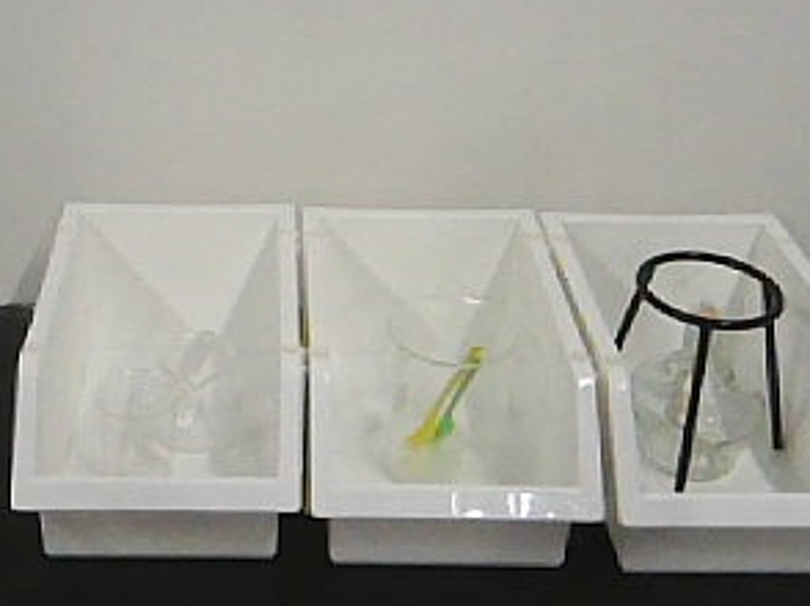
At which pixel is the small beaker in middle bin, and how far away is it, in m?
(428, 337), 0.905 m
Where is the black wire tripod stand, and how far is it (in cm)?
(640, 298), 89.0 cm
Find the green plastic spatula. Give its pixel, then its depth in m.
(442, 420), 0.831 m
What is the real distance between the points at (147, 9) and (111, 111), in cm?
7.9
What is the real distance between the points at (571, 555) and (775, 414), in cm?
18.8
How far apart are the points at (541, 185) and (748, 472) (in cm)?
23.6
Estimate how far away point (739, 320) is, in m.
0.909
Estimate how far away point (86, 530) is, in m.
0.746
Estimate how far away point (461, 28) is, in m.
0.909
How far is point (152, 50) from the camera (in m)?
0.922
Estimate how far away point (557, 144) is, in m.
0.941
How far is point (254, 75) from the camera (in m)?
0.929
